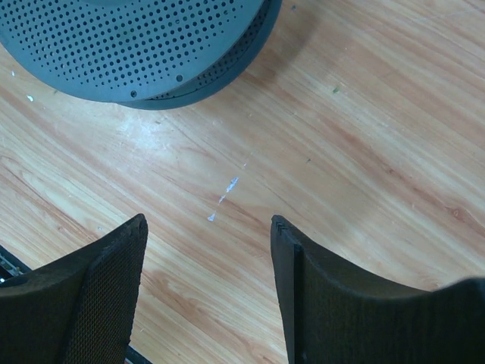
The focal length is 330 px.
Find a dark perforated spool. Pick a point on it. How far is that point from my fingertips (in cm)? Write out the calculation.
Where the fingertips would meet: pixel (209, 223), depth ≈ 14.9 cm
Dark perforated spool: pixel (139, 53), depth ≈ 19.3 cm
Forward = object depth - fingertip depth = 19.3 - 14.9 = 4.4 cm
Right of the fingertips ≈ -4.4 cm
Down from the fingertips ≈ -9.5 cm
Total distance = √(forward² + right² + down²) = √(4.4² + (-4.4)² + (-9.5)²) = 11.4 cm
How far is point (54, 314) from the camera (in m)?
0.065
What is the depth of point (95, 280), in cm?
8.5
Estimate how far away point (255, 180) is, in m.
0.256
